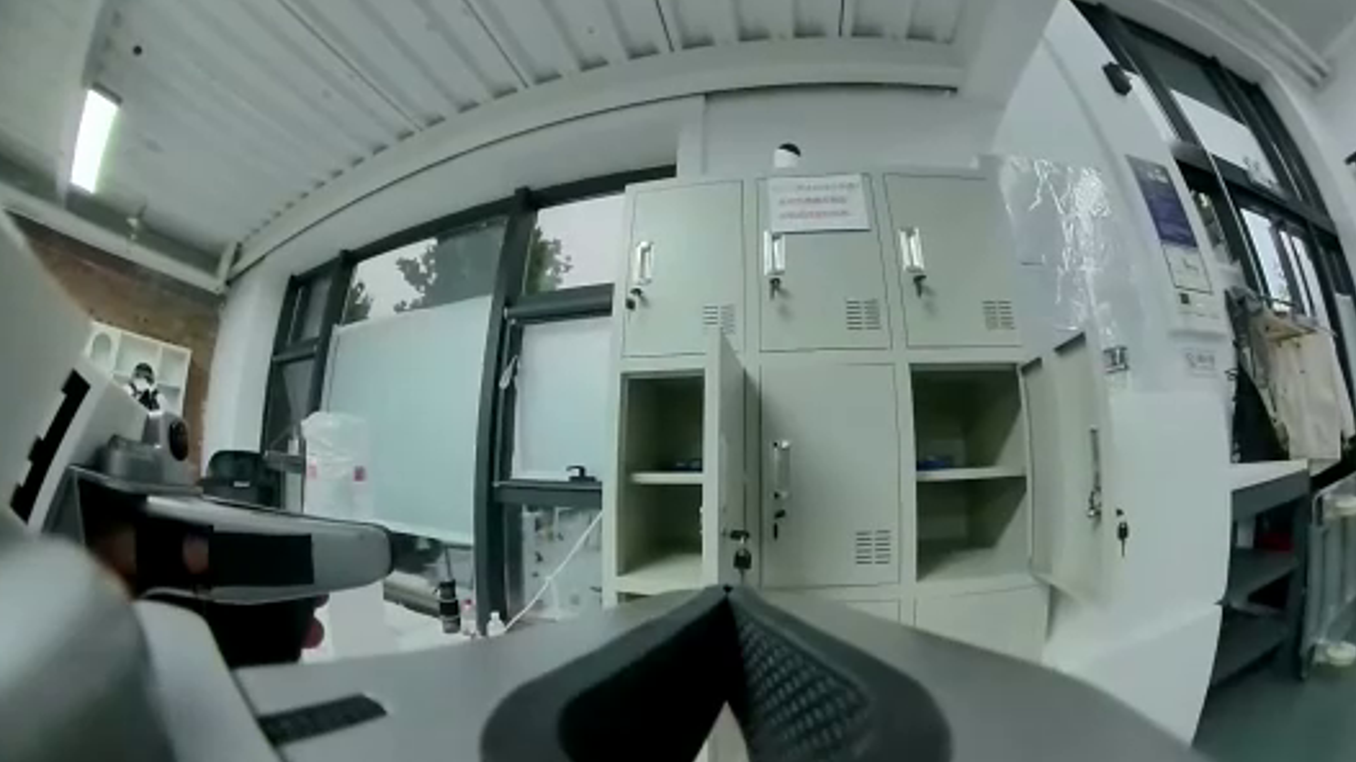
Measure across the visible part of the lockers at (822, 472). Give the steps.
Real span ≈ 24.8 cm
Opposite edges: (766, 473), (897, 471)
Apparent span = √((897 − 766)² + (473 − 471)²) = 131 px
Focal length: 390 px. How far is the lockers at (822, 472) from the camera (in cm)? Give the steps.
Depth = focal length × real span ÷ apparent span = 390 × 24.8 ÷ 131 = 73.8 cm
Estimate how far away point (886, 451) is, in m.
0.70
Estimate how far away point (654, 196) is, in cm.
86.1
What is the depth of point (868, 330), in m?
0.74
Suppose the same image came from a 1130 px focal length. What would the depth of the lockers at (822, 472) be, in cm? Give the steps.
Depth = focal length × real span ÷ apparent span = 1130 × 24.8 ÷ 131 = 213.9 cm
